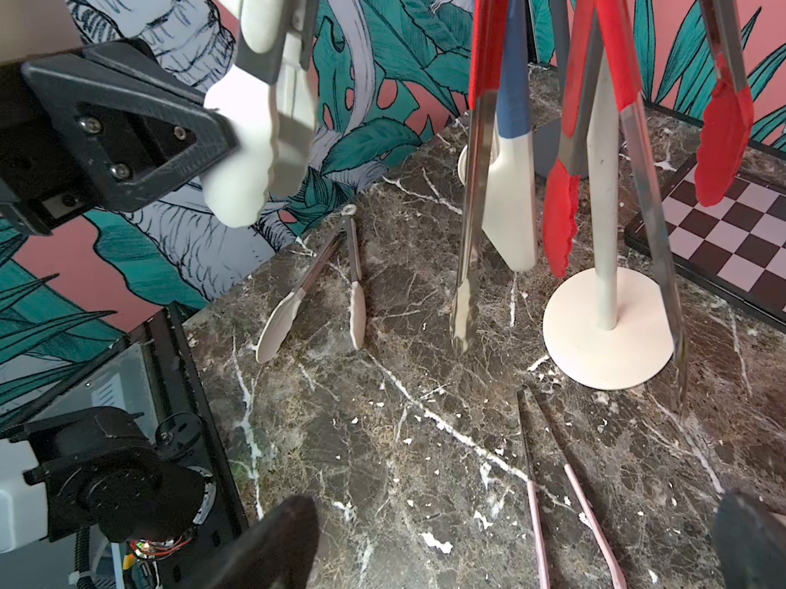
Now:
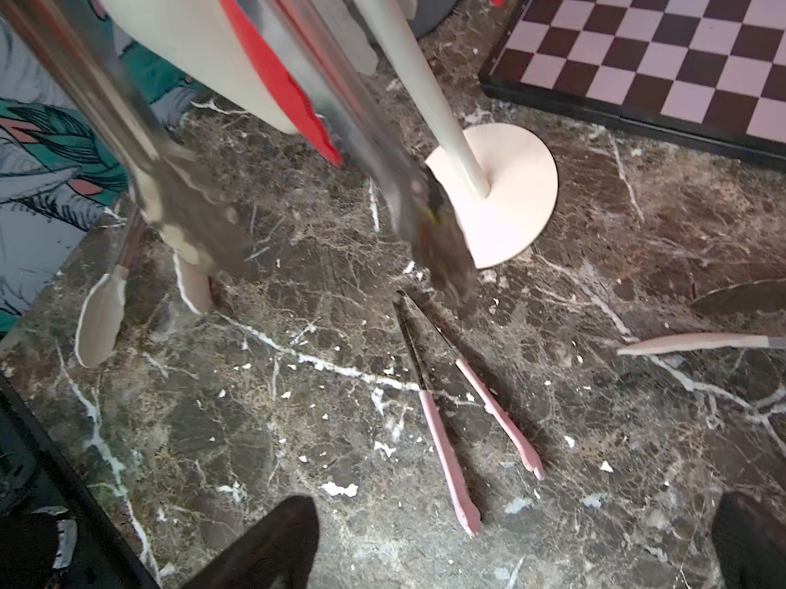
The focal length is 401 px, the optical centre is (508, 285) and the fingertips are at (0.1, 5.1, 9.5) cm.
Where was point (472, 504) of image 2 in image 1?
out of view
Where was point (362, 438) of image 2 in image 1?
[465, 504]
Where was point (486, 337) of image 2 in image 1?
[590, 451]
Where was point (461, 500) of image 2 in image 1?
out of view
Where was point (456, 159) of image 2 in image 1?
[601, 289]
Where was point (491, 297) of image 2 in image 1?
[600, 417]
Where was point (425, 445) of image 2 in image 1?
[519, 531]
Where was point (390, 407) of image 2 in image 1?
[494, 484]
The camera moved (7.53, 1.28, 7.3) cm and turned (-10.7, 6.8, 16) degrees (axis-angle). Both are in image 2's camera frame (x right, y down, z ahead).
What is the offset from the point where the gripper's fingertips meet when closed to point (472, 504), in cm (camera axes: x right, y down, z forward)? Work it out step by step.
Match in image 1: out of view, so can't triangulate
Depth by eye ≈ 27.9 cm
Right of the camera ≈ -2.5 cm
Down from the camera ≈ 14.2 cm
From the fingertips = (right, down, depth) - fingertips = (-2.5, 14.2, 27.9) - (0.1, 5.1, 9.5) = (-2.6, 9.1, 18.4) cm
Between the fingers? no
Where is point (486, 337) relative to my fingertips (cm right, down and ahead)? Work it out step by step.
Match in image 1: (590, 451)
Lens distortion: small
Without the rotation = (590, 451) rotated by (10.7, -6.8, -16) degrees = (568, 347)
Shift in x = 568 - 486 = 82 px
Pixels from centre = 568 - 508 = 60 px
Depth = (focal length · move right - pixels from centre · move ahead) / shift = (401 · 7.53 - 60 · 7.3) / 82 = (3019.53 - 438) / 82 = 2581.53 / 82 = 31.5 cm
Right of the camera ≈ -1.7 cm
Down from the camera ≈ 3.8 cm
From the fingertips = (right, down, depth) - fingertips = (-1.7, 3.8, 31.5) - (0.1, 5.1, 9.5) = (-1.8, -1.3, 22.0) cm
Between the fingers? no
